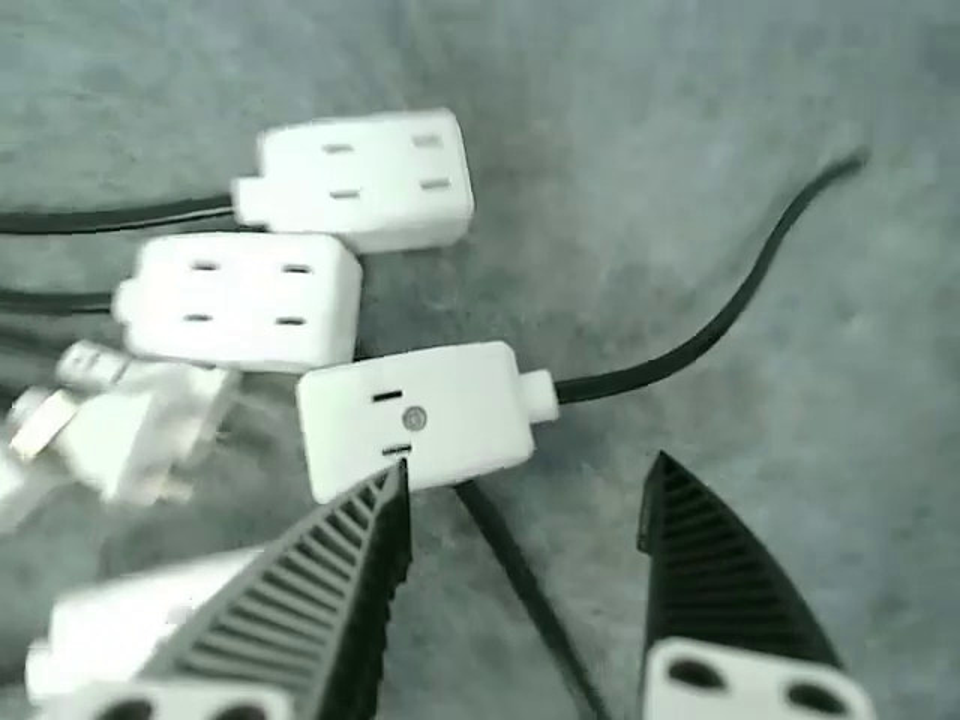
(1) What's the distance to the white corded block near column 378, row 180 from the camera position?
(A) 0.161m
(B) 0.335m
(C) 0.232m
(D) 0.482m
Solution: (A)
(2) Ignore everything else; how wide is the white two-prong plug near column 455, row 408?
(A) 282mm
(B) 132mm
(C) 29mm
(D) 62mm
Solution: (C)
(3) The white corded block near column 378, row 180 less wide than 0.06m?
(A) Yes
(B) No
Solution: (A)
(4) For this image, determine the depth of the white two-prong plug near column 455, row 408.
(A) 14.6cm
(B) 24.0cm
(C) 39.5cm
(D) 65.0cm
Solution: (A)
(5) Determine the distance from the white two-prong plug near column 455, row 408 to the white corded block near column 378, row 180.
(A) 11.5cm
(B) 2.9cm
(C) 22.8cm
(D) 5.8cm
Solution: (D)
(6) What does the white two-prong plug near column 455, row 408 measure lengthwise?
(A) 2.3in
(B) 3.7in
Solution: (A)
